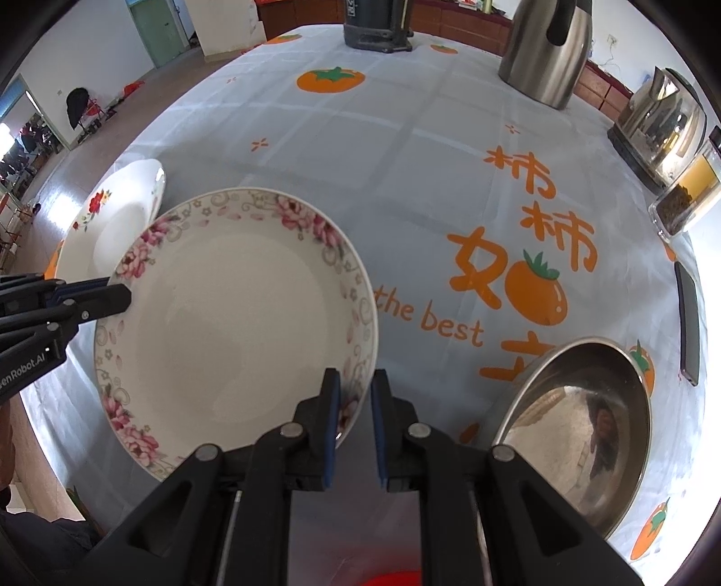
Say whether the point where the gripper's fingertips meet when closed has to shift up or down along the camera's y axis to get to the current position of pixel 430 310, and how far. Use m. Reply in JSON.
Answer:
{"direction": "up", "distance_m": 0.035}

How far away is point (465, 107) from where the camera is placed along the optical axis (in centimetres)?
24.3

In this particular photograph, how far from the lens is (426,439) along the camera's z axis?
0.07m

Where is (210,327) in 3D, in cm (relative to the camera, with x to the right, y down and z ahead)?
(-8.6, 1.1, 15.1)

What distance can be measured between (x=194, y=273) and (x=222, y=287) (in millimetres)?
25

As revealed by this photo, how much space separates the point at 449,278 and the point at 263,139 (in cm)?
22.1

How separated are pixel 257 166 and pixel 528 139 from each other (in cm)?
29.6

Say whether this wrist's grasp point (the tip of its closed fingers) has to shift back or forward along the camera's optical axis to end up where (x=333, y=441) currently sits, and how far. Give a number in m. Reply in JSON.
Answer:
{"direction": "back", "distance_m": 0.052}

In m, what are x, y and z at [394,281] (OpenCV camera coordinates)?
(0.026, -0.017, 0.173)

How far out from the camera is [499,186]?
19.9 cm

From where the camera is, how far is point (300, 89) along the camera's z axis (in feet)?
0.86

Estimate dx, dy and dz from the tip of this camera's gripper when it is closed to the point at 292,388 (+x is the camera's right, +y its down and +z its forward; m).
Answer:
(-0.033, 0.006, 0.010)

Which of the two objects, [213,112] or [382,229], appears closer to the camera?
[382,229]

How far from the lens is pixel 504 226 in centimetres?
18.5

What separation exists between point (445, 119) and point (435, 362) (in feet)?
0.82

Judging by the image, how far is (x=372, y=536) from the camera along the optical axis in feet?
0.41

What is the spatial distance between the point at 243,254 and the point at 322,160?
116 millimetres

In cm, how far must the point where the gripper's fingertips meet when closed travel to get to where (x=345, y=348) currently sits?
1.9

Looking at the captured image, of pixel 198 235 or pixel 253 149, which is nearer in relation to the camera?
pixel 198 235

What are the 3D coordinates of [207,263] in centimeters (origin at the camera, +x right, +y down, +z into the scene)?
(-9.4, -2.9, 15.9)

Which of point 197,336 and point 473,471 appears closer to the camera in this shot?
point 473,471

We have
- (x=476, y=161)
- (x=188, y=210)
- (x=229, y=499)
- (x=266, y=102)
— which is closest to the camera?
(x=229, y=499)

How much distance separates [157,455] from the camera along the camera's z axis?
0.366 feet

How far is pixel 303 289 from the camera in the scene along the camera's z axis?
151 mm

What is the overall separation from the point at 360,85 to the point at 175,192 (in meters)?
0.25

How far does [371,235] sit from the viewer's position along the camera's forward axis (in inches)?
7.29

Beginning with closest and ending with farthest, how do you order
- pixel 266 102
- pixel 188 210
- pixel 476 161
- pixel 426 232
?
1. pixel 188 210
2. pixel 426 232
3. pixel 476 161
4. pixel 266 102
